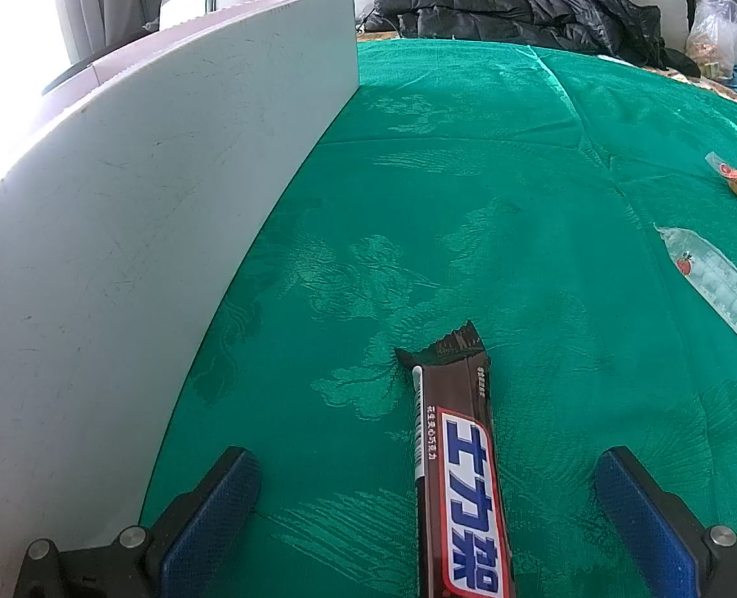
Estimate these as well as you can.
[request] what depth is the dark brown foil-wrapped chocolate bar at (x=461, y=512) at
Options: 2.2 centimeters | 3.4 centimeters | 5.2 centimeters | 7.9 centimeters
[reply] 7.9 centimeters
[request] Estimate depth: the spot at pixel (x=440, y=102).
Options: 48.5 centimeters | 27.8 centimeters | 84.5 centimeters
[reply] 27.8 centimeters
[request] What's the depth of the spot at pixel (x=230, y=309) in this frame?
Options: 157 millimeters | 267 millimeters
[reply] 157 millimeters
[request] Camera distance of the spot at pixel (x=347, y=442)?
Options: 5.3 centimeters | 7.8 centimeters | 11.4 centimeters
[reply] 11.4 centimeters
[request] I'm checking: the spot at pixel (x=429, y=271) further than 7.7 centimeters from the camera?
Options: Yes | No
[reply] Yes
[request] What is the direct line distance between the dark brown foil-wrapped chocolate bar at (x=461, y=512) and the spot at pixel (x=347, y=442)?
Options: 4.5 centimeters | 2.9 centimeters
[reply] 4.5 centimeters
